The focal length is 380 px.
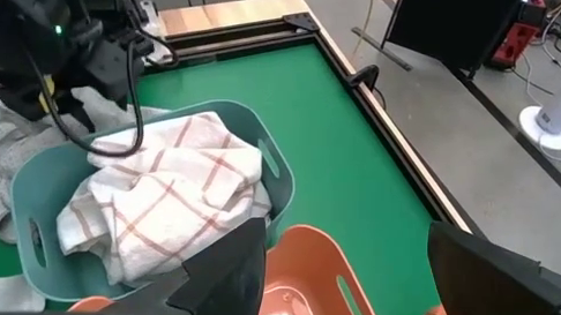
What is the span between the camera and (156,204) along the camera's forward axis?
432 mm

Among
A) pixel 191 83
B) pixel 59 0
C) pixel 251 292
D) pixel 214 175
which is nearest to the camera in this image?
pixel 251 292

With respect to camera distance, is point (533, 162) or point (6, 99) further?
point (533, 162)

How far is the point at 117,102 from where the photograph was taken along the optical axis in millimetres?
479

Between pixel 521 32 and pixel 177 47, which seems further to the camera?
pixel 521 32

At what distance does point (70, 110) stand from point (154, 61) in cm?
25.3

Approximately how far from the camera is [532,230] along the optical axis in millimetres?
1554

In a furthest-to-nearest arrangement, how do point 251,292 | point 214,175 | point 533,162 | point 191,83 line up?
1. point 533,162
2. point 191,83
3. point 214,175
4. point 251,292

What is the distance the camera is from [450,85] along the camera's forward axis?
83.22 inches

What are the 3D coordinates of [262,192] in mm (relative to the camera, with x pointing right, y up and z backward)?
(-23, -47, -509)

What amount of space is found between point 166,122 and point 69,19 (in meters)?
0.142

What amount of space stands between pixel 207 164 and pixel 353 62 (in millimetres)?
1850

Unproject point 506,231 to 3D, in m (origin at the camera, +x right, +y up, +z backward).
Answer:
(0.992, -0.325, -1.543)

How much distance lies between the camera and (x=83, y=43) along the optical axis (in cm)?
42.9

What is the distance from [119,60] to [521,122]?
6.979ft

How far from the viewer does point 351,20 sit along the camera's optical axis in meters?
2.389

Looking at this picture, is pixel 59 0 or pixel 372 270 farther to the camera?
pixel 372 270

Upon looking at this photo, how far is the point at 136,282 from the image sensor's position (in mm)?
431

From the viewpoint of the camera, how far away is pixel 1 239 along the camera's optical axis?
0.493 metres

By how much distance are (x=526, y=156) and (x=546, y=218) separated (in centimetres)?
36.9

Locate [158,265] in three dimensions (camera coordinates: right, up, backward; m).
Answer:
(-0.135, -0.122, -0.428)

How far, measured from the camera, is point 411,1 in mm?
1976

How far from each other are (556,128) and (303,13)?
175.1 centimetres
